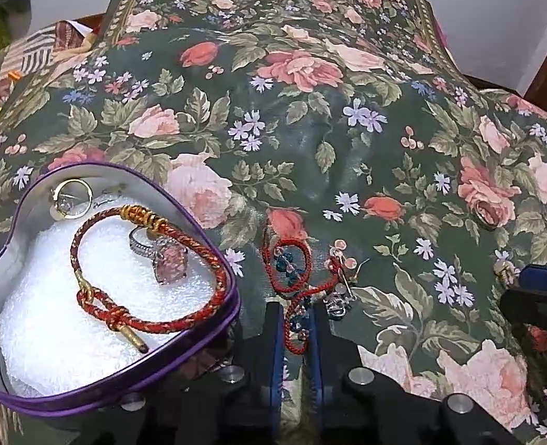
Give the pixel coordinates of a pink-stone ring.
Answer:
(165, 257)

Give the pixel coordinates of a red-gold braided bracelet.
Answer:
(214,286)

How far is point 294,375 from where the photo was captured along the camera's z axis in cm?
10.9

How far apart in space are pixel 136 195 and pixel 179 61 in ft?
0.473

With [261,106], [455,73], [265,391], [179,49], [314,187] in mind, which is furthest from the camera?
[455,73]

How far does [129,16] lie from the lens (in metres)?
0.391

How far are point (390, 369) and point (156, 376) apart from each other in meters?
0.088

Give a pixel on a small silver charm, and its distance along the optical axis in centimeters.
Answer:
[336,304], 13.0 centimeters

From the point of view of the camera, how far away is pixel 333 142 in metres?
0.185

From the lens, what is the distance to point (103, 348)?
0.265 ft

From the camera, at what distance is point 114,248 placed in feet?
0.356

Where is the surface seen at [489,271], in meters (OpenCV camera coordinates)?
(0.124, 0.027, 0.153)

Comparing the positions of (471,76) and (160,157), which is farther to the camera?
(471,76)

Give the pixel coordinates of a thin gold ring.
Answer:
(73,199)

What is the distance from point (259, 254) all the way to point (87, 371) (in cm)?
8.7

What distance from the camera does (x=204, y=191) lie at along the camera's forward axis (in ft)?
0.503

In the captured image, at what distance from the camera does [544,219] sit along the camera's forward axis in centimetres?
16.8

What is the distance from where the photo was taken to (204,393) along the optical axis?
2.76 inches

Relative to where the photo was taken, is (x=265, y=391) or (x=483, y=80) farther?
(x=483, y=80)

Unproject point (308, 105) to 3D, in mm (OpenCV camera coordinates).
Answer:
(21, -74, 191)

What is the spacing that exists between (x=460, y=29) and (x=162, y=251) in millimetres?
2015
